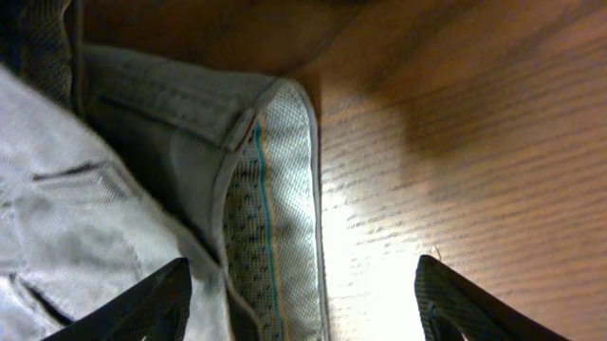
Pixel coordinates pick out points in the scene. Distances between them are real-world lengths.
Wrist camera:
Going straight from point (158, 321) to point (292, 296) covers 77 mm.
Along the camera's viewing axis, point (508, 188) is 108 mm out.
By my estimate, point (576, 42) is 90 mm from the camera.
